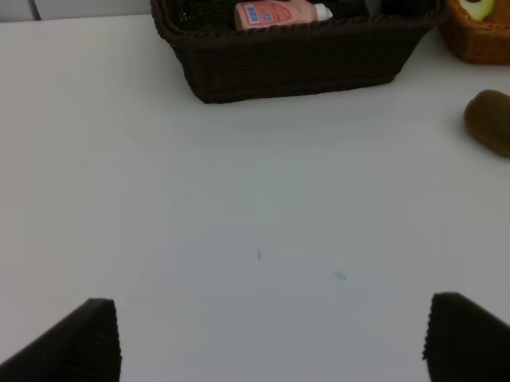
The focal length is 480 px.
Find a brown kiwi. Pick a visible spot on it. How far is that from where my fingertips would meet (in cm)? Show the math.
Where the fingertips would meet: pixel (272, 311), depth ~ 12.4 cm
Brown kiwi: pixel (490, 121), depth ~ 49.8 cm
Ahead = object depth - fingertip depth = 49.8 - 12.4 = 37.4 cm
Right of the fingertips ~ 23.2 cm
Down from the fingertips ~ -10.5 cm
Total distance = sqrt(ahead**2 + right**2 + down**2) = sqrt(37.4**2 + 23.2**2 + (-10.5)**2) = 45.2 cm
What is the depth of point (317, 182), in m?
0.482
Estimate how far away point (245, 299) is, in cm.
39.9
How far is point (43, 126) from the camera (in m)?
0.512
